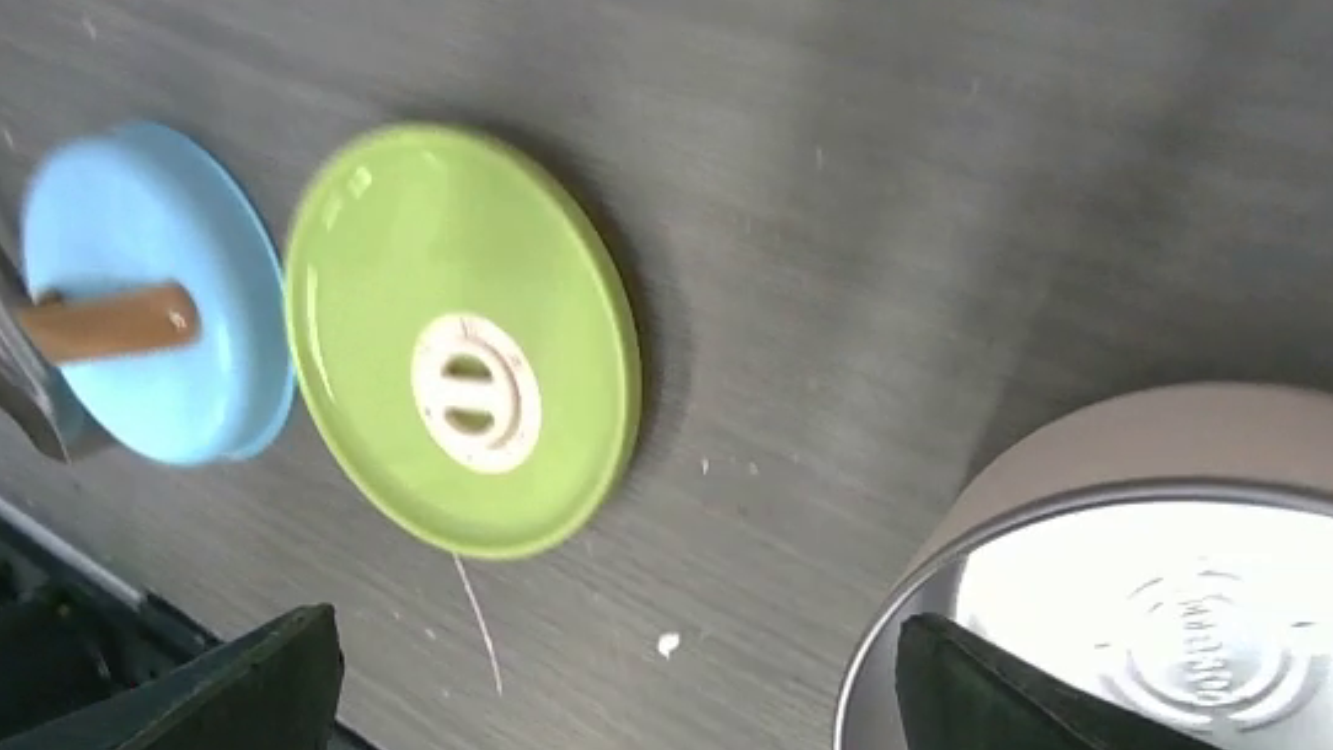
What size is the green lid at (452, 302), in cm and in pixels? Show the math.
Real span ≈ 11.2 cm
Opposite edges: (402, 127), (524, 555)
Span in pixels = √((524 − 402)² + (555 − 127)²) = 445 px
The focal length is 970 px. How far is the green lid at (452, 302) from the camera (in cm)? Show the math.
Distance from the camera = focal length × real span / span in pixels = 970 × 11.2 / 445 = 24.4 cm
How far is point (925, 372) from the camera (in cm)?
20.7
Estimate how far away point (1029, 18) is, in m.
0.173
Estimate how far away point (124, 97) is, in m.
0.301
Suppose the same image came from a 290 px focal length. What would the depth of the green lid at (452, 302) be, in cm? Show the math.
Distance from the camera = focal length × real span / span in pixels = 290 × 11.2 / 445 = 7.3 cm
